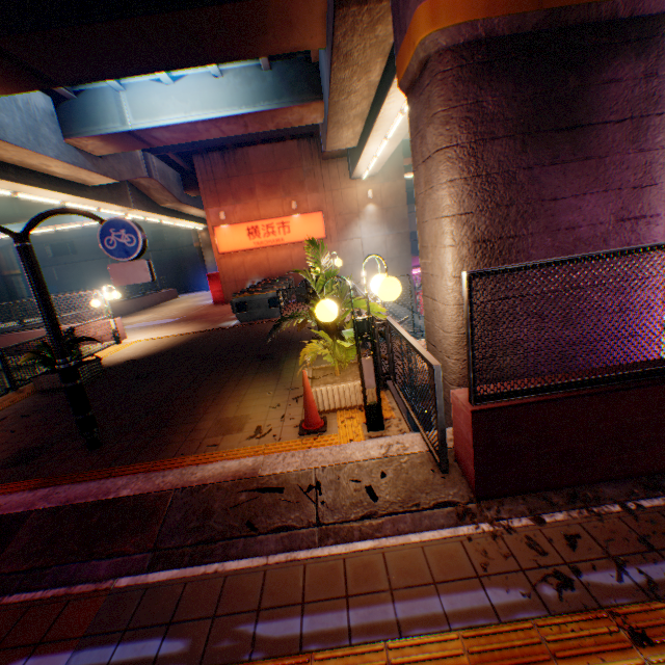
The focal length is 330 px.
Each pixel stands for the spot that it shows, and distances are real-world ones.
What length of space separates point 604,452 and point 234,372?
6.65 metres

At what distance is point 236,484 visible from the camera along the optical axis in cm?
373

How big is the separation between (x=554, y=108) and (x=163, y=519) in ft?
20.9

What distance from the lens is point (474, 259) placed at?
171 inches

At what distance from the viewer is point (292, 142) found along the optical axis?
19.4 metres

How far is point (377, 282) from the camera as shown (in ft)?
13.5

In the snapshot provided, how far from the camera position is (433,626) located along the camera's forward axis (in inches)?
90.4

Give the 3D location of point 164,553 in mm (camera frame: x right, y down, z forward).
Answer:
(-1599, 2104, 3168)

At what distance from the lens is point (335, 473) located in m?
3.70

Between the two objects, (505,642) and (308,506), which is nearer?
(505,642)

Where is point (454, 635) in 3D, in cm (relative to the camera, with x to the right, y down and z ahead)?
(81, 202, 221)

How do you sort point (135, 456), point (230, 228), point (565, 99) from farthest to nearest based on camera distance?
point (230, 228) → point (135, 456) → point (565, 99)

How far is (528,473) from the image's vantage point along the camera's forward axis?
3188mm

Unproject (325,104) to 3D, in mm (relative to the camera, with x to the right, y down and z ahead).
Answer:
(-234, -7899, 11516)

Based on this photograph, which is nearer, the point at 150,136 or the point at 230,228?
the point at 150,136

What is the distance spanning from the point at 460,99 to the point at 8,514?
7.07 metres

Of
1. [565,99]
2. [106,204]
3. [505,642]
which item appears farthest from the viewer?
[106,204]

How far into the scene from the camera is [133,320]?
65.6 ft

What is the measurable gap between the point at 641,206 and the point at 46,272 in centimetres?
5830

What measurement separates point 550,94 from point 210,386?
721 cm

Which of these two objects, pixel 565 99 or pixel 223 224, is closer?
pixel 565 99

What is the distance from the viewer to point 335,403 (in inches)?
198

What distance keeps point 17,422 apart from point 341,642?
303 inches
